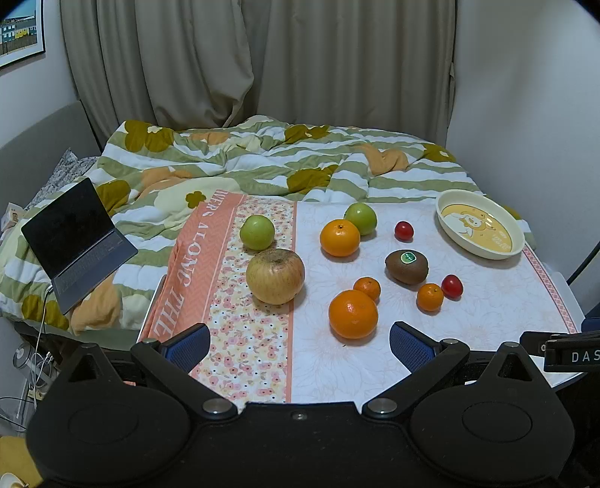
- Tap the kiwi at 407,265 on its right side, camera view. Does the kiwi at 407,265 end up farther or closer, relative to the laptop at 71,236?
- closer
- From the camera's angle, does the kiwi at 407,265 head right if it's pushed away from the laptop at 71,236?
- yes
